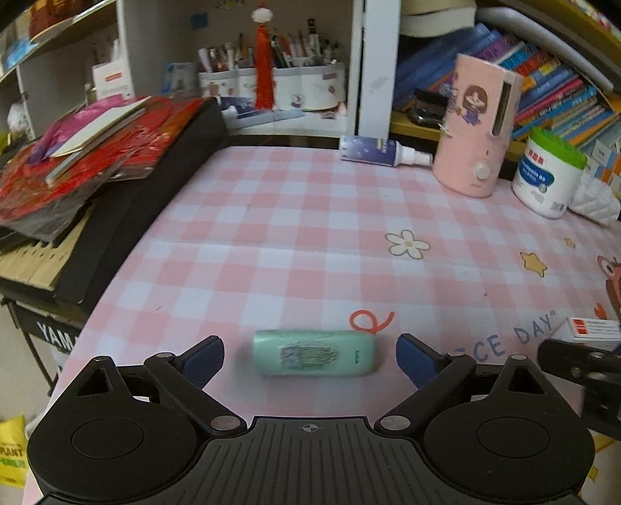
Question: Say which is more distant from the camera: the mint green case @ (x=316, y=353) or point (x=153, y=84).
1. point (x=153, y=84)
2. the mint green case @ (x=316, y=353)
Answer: 1

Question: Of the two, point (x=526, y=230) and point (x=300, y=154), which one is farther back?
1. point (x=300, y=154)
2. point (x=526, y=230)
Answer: 1

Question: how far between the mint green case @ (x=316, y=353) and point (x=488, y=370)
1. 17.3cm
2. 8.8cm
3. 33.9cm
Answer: 2

